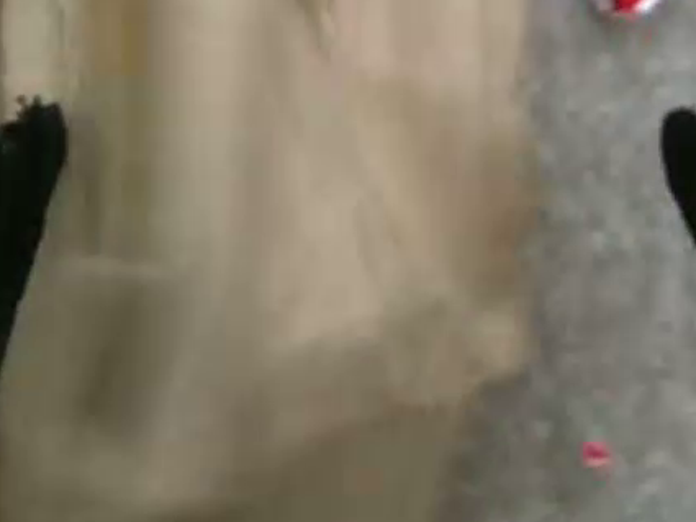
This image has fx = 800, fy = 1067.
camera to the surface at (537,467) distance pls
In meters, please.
0.160 m

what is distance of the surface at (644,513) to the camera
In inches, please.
6.6 in

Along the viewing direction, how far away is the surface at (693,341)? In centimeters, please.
17.8 cm

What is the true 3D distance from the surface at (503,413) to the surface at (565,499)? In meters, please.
0.018 m

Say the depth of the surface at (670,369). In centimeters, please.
17.5 cm

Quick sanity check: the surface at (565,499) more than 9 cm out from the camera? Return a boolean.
true

